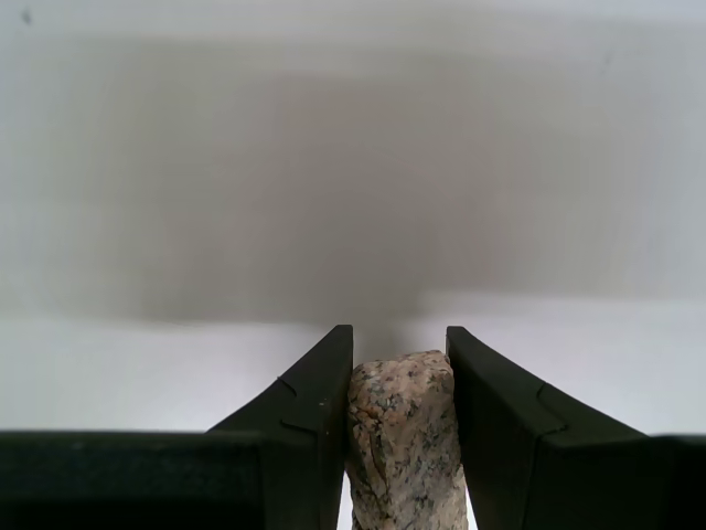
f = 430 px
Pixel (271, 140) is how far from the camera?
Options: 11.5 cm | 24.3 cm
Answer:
11.5 cm
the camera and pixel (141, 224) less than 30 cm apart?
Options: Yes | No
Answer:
Yes
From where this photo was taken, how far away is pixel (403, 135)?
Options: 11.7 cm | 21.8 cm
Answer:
11.7 cm
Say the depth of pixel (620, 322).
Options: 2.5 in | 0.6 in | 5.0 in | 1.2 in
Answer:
5.0 in
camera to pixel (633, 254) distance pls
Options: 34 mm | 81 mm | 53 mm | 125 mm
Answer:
125 mm
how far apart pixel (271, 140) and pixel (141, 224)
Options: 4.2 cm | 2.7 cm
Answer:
4.2 cm
